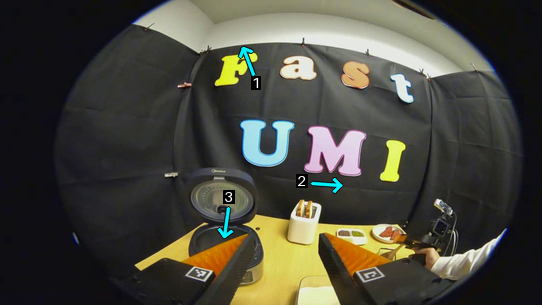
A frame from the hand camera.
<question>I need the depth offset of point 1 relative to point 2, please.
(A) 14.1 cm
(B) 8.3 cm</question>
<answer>A</answer>
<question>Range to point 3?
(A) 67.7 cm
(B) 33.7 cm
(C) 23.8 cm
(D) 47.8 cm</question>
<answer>D</answer>
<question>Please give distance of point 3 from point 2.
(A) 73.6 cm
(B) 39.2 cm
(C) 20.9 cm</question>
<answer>A</answer>
